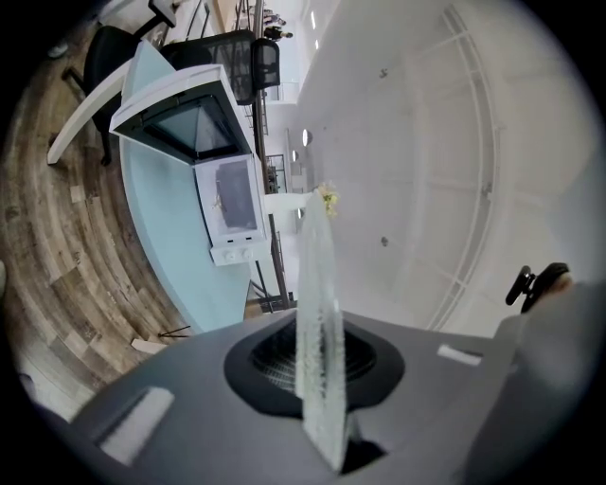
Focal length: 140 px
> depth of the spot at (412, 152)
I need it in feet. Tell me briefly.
It's about 6.7 ft away.
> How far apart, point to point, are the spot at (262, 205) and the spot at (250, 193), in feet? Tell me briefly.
Approximately 0.2 ft.
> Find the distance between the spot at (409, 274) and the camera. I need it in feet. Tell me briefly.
I'd estimate 8.6 ft.
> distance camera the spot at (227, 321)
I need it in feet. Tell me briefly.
I'd estimate 1.8 ft.
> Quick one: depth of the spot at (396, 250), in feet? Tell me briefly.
9.6 ft.
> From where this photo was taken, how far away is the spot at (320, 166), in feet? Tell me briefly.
It's about 16.4 ft away.
